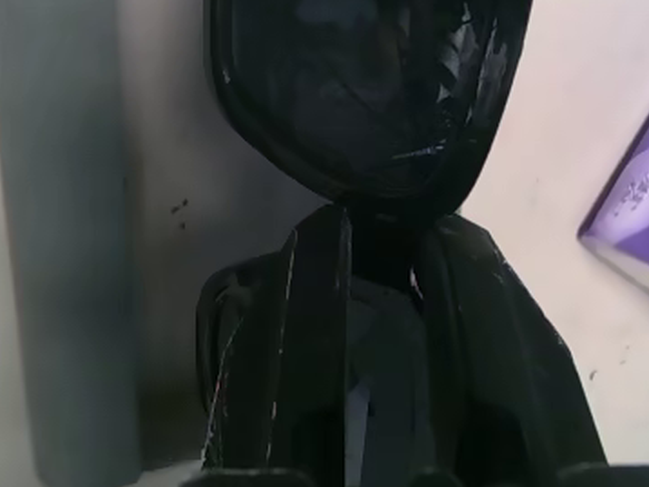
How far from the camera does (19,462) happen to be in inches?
6.89

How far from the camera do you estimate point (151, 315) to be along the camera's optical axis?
17.7 cm

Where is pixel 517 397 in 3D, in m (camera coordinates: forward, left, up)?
(0.082, -0.021, -0.017)

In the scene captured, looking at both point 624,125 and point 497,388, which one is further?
point 624,125

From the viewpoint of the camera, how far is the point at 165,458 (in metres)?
0.20

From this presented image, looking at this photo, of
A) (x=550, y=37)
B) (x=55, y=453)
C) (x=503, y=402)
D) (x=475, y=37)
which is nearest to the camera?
(x=503, y=402)

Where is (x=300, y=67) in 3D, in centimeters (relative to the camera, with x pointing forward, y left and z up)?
(11.5, 0.4, 2.9)

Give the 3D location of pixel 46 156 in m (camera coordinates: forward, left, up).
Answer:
(0.127, 0.050, 0.016)

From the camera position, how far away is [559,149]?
9.09 inches

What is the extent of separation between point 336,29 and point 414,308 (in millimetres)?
49

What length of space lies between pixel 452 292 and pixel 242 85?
0.163ft

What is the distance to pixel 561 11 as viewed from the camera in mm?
209

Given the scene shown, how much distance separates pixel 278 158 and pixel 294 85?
0.01 m

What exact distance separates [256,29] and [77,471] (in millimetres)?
98

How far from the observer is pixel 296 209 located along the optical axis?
185 mm

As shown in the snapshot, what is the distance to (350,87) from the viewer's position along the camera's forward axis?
0.374ft

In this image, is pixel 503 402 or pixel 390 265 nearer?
pixel 503 402

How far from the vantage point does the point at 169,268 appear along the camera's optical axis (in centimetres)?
17.5

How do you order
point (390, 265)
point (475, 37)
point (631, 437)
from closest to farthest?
1. point (475, 37)
2. point (390, 265)
3. point (631, 437)

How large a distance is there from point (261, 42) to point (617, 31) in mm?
154

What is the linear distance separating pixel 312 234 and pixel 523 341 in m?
0.04

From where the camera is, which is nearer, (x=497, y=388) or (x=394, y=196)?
(x=497, y=388)

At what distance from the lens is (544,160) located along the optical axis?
22.9cm
